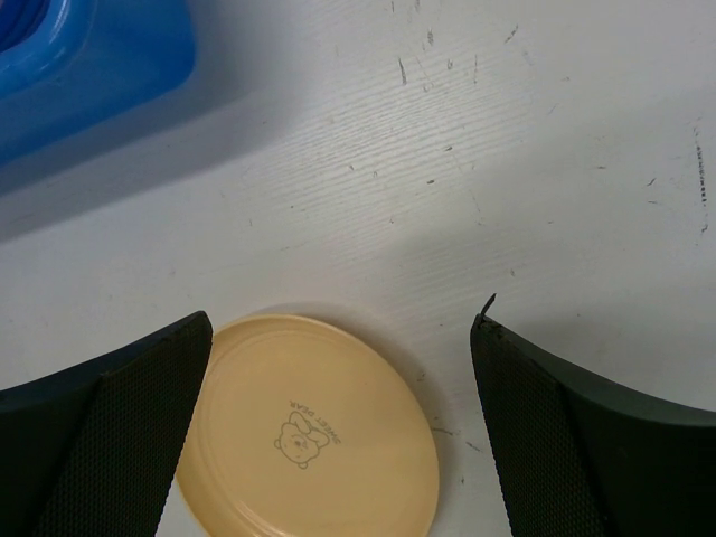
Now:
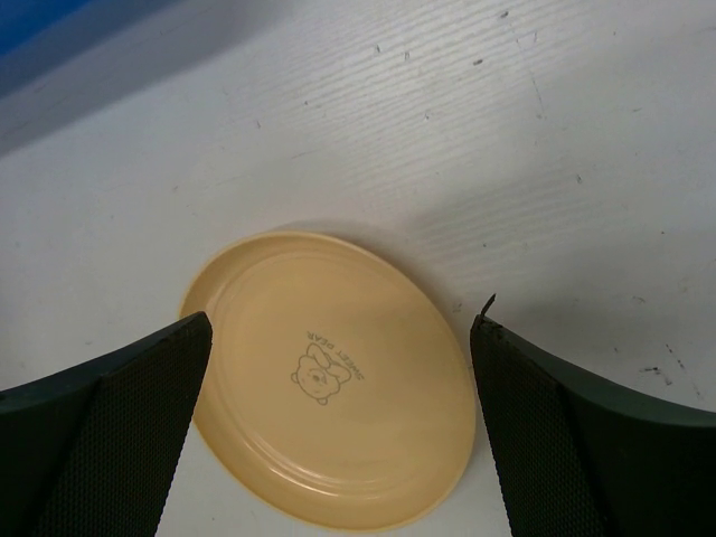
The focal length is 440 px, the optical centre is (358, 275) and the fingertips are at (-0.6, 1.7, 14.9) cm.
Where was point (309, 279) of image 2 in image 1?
[291, 354]
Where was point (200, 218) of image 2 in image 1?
[194, 301]
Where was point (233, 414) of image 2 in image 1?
[218, 482]
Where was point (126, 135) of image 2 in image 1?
[130, 227]
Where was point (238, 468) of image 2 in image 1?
[223, 535]
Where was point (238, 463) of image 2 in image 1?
[223, 531]
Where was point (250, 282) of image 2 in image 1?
[238, 358]
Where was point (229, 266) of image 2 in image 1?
[219, 346]
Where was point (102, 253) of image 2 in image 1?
[98, 330]
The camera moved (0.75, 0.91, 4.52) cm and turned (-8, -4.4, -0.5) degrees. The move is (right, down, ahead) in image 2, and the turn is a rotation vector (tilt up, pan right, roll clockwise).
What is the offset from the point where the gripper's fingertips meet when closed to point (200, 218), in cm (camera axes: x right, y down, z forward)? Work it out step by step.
In image 1: (194, 301)
Lens distortion: small
With the camera's turn undone = (194, 301) rotated by (8, 4.4, 0.5) degrees = (231, 238)
Shift in x = 231 − 200 = 31 px
Pixels from centre = 231 − 358 = -127 px
Depth = (focal length × move right − pixels from centre × move ahead) / shift = (440 × 0.75 − (-127) × 4.52) / 31 = (330 − (-574.04)) / 31 = 904.04 / 31 = 29.2 cm
Right of the camera = (x − centre x) × depth / focal length = (200 − 358) × 29.2 / 440 = -10.5 cm
Down from the camera = (y − centre y) × depth / focal length = (218 − 275) × 29.2 / 440 = -3.8 cm
Offset = (right, down, depth) − fingertips = (-10.5, -3.8, 29.2) − (-0.6, 1.7, 14.9) = (-9.9, -5.5, 14.3) cm
Between the fingers? no
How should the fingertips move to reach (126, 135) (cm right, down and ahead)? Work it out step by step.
In image 1: (130, 227)
Lens distortion: small
With the camera's turn undone = (130, 227) rotated by (8, 4.4, 0.5) degrees = (167, 165)
Shift in x = 167 − 126 = 41 px
Pixels from centre = 167 − 358 = -191 px
Depth = (focal length × move right − pixels from centre × move ahead) / shift = (440 × 0.75 − (-191) × 4.52) / 41 = (330 − (-863.32)) / 41 = 1193.32 / 41 = 29.1 cm
Right of the camera ≈ -15.6 cm
Down from the camera ≈ -9.3 cm
Offset = (right, down, depth) − fingertips = (-15.6, -9.3, 29.1) − (-0.6, 1.7, 14.9) = (-15.0, -11.0, 14.2) cm
Between the fingers? no
